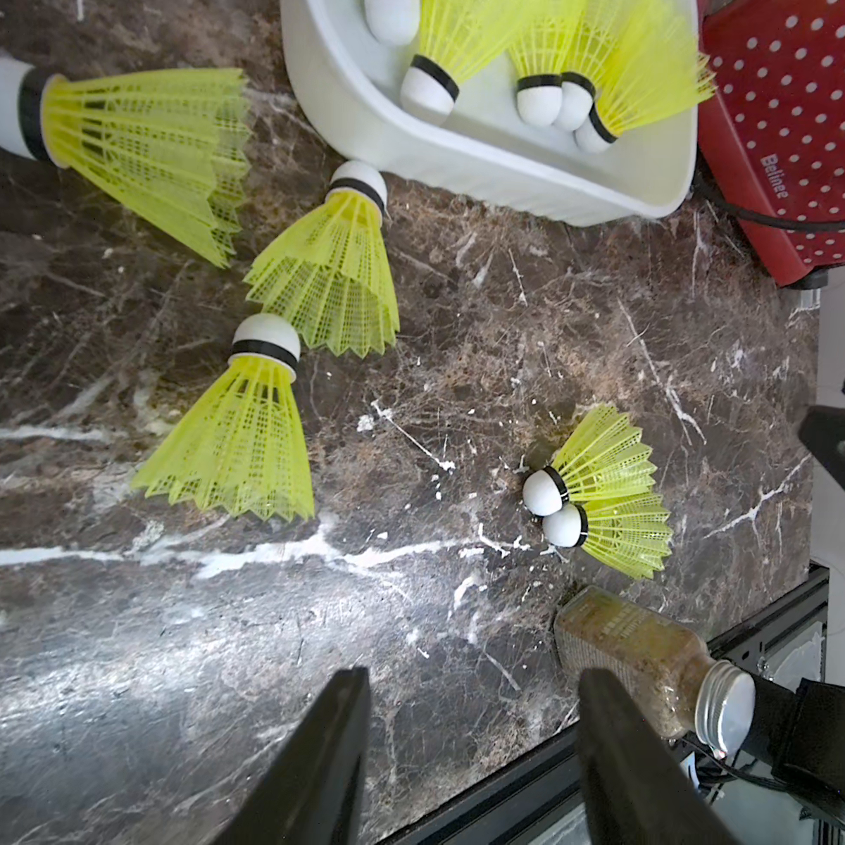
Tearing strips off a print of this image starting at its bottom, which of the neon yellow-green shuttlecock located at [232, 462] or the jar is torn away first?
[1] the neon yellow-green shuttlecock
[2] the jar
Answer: 2
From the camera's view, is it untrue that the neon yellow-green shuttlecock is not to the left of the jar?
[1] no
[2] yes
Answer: 2
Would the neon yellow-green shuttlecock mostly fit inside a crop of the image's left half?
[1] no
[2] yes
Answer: 2
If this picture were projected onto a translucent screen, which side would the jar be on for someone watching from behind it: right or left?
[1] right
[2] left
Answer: 2
